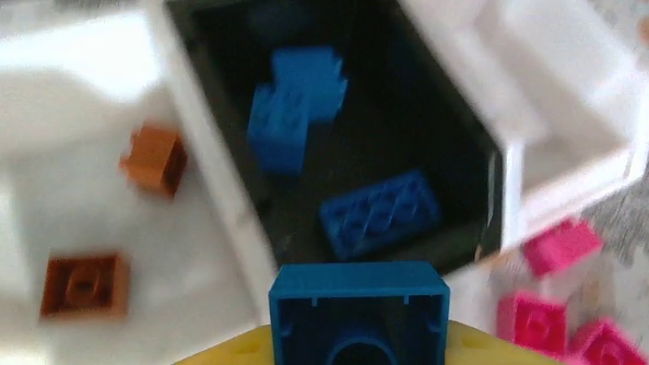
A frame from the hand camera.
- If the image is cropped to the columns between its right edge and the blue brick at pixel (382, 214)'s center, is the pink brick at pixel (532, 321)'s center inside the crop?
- Yes.
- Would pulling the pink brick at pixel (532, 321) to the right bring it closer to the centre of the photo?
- No.
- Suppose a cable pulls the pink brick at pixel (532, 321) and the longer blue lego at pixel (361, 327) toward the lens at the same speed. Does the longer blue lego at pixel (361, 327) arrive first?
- Yes.
